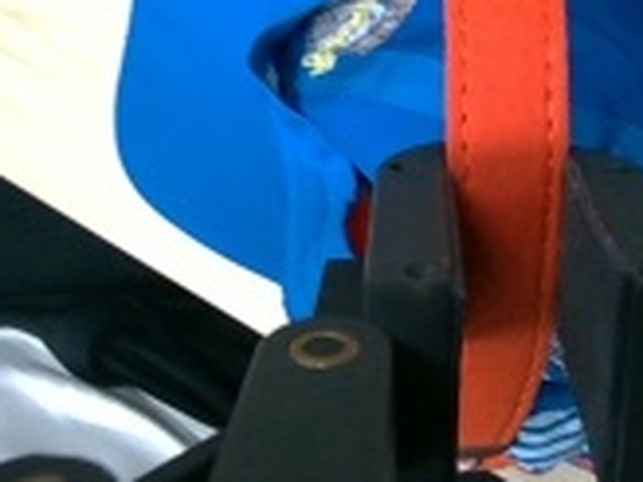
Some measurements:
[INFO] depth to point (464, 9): 0.107 m
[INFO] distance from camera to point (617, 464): 0.081 m
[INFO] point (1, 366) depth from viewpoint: 0.406 m
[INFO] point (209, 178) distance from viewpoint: 0.311 m
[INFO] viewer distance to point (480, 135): 0.107 m
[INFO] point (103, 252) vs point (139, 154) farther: point (103, 252)
